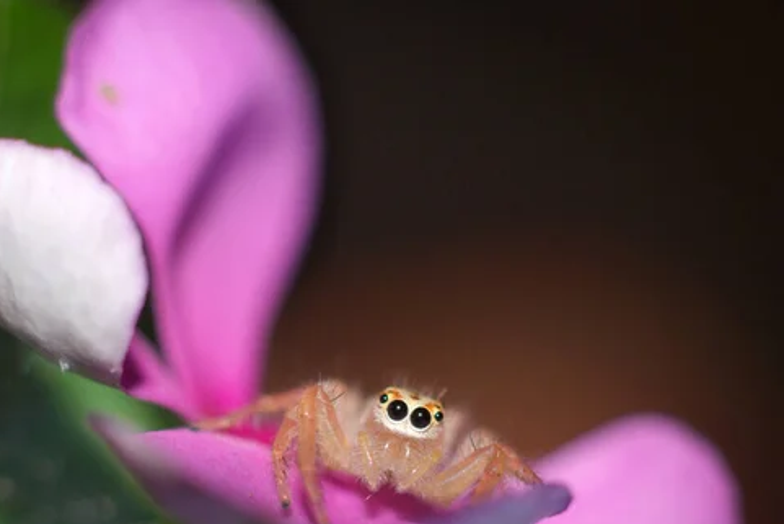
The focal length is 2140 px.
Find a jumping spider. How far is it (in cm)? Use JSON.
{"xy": [380, 446], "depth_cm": 9.2}
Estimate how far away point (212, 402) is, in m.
0.10
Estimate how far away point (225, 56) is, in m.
0.10
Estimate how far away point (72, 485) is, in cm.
10.9
